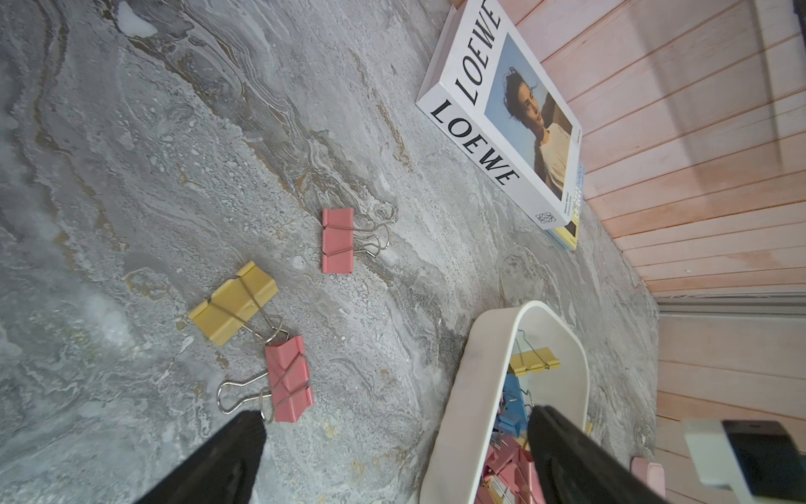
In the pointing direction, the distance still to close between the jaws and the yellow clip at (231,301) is 9 centimeters.
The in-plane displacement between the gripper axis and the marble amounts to 14 centimeters left and 7 centimeters up.
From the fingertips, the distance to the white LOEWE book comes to 34 centimeters.
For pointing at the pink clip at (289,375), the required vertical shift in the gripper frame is down.
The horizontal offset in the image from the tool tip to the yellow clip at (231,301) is 11 centimeters left.
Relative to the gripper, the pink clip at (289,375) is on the left.
